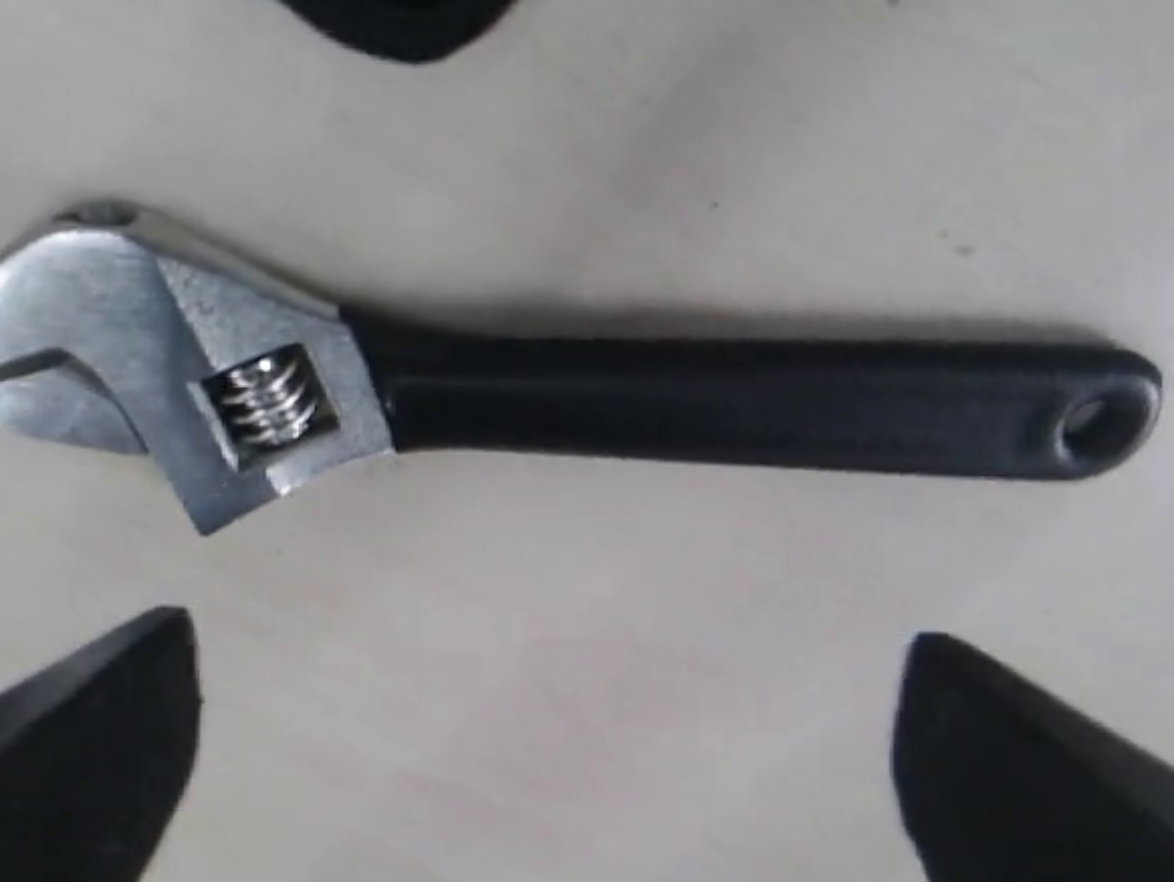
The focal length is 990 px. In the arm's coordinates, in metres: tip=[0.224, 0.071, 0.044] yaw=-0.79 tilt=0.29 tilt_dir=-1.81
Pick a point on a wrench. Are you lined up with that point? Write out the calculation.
Wrench: pixel (551, 384)
Spot straight below the gripper: (482, 458)
Error right in the image ≈ 0.010 m
Error up in the image ≈ 0.018 m
Image right, in the arm's axes = (cos(yaw), sin(yaw)) = (cos(-0.79), sin(-0.79)) = (0.704, -0.710)
Image up, in the arm's axes = (-sin(yaw), cos(yaw)) = (0.710, 0.704)
Move = error right · image right + error up · image up = 0.010 · (0.704, -0.710) + 0.018 · (0.710, 0.704) = (0.020, 0.006) m
Goal = tip + move = (0.224, 0.071) + (0.020, 0.006) = (0.244, 0.077) m
Distance to move = √(0.020² + 0.006²) = 0.021 m
Lined up (within 0.02 m)? 0.021 ≥ 0.02, so no
